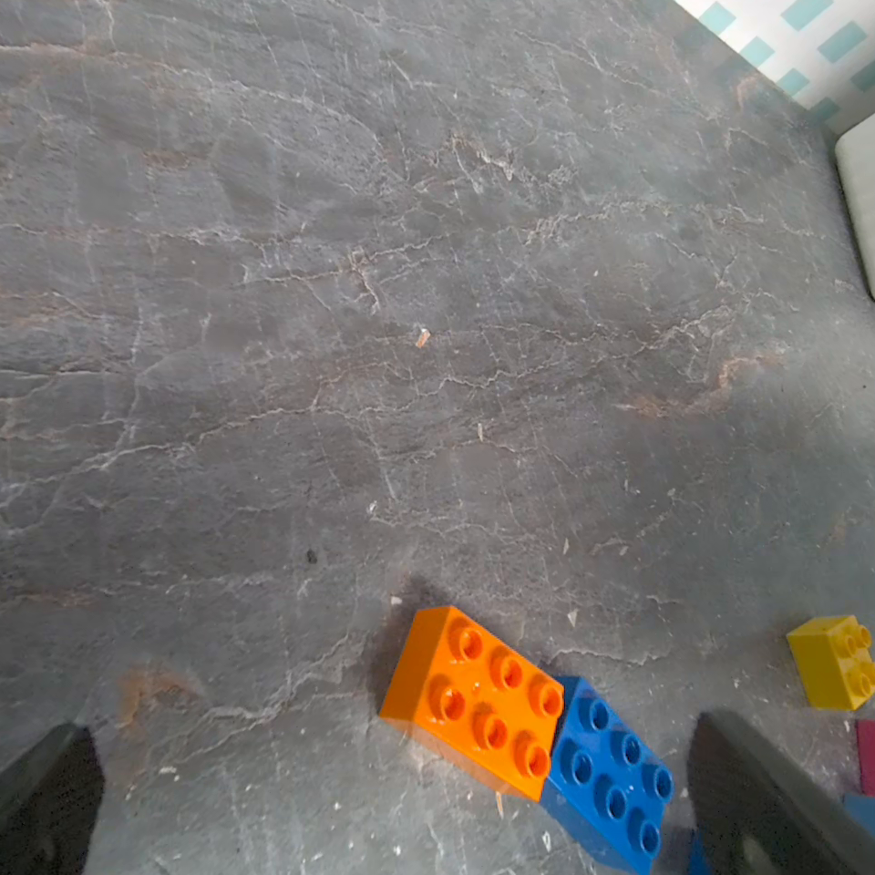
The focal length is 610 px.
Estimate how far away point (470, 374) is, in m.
0.236
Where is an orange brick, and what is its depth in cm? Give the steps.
Location: (472, 699)
Edge pixels: (403, 653), (551, 747)
Size in the image = sqrt((551 - 403)^2 + (747 - 653)^2) = 175 px
True size ≈ 5.2 cm
Distance from the camera = focal length * true size / size in the image = 610 * 5.2 / 175 = 18.1 cm
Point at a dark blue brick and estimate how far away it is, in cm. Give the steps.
Location: (612, 787)
Edge pixels: (558, 821), (643, 741)
Size in the image = sqrt((643 - 558)^2 + (821 - 741)^2) = 117 px
True size ≈ 3.6 cm
Distance from the camera = focal length * true size / size in the image = 610 * 3.6 / 117 = 18.8 cm
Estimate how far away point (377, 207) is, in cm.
23.7
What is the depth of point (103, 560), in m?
0.152
